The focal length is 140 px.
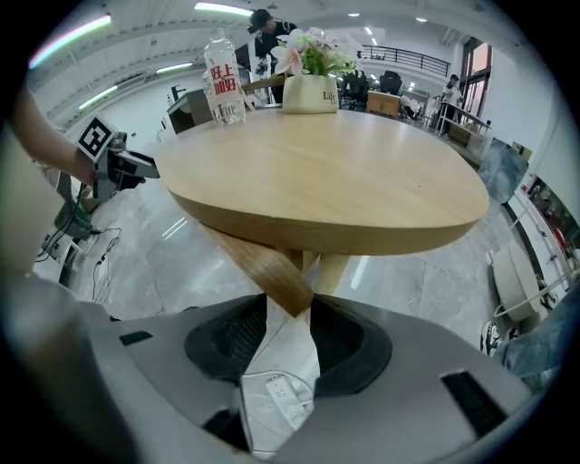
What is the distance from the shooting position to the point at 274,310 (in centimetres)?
40.7

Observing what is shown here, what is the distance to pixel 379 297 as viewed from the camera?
1.341ft

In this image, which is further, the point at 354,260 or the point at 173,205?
the point at 173,205

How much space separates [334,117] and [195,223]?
2.730 feet

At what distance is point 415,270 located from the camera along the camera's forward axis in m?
0.45

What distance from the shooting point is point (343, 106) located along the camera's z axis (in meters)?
2.51

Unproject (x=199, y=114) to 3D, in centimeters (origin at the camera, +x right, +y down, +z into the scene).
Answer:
(-81.2, -101.6, 87.7)

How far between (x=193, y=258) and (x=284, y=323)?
1.605 feet

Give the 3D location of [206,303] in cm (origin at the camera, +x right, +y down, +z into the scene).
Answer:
(-31.2, 27.8, 42.2)

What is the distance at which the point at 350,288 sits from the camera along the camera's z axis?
444 millimetres

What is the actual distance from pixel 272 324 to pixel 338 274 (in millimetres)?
346

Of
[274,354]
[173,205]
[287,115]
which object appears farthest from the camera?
[173,205]

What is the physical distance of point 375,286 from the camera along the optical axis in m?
0.44

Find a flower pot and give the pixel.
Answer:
(309,91)

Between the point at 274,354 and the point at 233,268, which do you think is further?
the point at 233,268

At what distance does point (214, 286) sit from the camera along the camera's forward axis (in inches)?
18.30

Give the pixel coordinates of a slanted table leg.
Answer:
(263, 264)

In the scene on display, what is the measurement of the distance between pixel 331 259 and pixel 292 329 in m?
0.35

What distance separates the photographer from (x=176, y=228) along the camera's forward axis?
0.69 meters
